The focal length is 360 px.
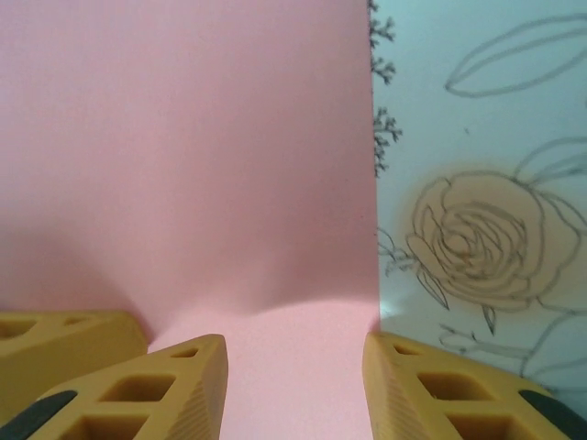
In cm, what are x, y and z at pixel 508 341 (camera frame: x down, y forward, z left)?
(2.3, 6.7, -4.0)

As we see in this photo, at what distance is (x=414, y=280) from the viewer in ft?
0.255

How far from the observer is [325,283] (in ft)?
0.321

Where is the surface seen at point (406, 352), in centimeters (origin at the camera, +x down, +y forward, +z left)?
(3.0, 8.1, -2.5)

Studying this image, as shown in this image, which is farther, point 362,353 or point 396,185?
point 362,353

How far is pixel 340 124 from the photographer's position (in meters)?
0.079

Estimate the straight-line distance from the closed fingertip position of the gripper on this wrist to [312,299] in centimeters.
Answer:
1.6

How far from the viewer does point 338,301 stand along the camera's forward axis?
0.096m

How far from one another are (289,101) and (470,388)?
0.229 feet

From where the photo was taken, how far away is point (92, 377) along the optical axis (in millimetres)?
69

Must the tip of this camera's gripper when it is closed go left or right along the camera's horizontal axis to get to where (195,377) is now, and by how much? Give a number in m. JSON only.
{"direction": "left", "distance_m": 0.020}

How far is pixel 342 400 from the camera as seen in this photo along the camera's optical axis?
10.8cm

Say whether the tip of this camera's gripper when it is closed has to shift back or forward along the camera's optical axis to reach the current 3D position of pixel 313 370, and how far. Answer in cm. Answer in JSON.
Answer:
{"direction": "forward", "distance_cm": 1.9}

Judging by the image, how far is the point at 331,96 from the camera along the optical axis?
0.078 m

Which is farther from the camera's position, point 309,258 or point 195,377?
point 309,258

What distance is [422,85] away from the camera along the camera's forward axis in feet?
0.211

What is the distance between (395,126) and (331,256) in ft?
0.122

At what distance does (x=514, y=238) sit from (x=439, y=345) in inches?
1.18

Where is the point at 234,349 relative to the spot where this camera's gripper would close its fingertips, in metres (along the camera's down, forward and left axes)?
(0.011, 0.030, 0.021)

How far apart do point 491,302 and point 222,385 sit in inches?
2.52

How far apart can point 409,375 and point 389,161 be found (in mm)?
42

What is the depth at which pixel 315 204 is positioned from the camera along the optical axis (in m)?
0.091

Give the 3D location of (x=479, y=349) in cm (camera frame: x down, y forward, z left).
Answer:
(2.6, 7.2, -3.7)

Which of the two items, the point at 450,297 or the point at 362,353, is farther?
the point at 362,353

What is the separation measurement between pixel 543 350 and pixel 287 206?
62 millimetres
